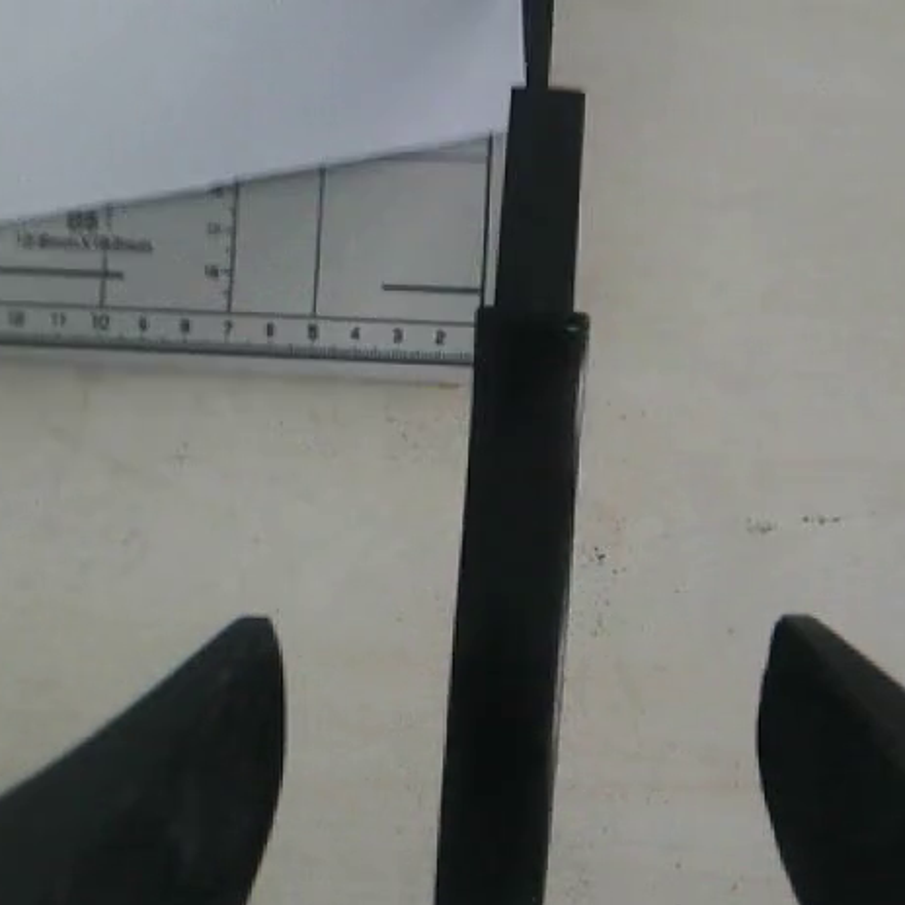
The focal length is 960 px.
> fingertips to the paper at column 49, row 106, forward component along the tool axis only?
about 139 mm
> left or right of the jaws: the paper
left
